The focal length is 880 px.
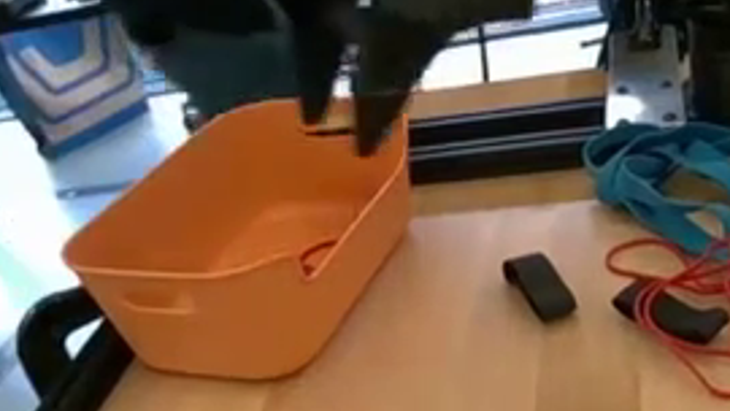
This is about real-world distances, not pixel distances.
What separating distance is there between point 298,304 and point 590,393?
149 millimetres

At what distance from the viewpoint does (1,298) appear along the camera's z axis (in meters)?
2.59

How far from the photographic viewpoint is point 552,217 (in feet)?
1.74

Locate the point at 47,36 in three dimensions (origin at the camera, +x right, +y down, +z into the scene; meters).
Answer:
(-1.162, -0.610, 3.361)

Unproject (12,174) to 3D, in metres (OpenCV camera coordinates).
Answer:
(-1.348, -0.111, 3.454)

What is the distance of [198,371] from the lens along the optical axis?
0.47 m

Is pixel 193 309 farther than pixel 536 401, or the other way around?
pixel 193 309

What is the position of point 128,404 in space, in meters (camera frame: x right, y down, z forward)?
(-0.127, 0.108, 0.470)

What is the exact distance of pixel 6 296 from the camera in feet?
8.54

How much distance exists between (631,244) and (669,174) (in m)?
0.07

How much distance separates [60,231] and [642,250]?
268.5 cm

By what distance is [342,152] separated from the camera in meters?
0.59

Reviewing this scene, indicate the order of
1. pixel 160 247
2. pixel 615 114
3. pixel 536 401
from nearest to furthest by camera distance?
pixel 536 401, pixel 160 247, pixel 615 114

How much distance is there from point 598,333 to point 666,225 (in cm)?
9.1

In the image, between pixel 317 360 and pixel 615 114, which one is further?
pixel 615 114

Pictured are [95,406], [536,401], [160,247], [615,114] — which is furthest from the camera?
[615,114]

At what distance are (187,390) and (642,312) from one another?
24.0 centimetres

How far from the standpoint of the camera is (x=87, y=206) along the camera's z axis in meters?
3.04

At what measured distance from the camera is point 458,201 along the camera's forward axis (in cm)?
57.7

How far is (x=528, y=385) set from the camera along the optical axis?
40.4 centimetres

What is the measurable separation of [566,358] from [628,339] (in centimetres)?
3.2

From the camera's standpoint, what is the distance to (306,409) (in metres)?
0.43

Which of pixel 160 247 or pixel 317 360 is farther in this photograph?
pixel 160 247
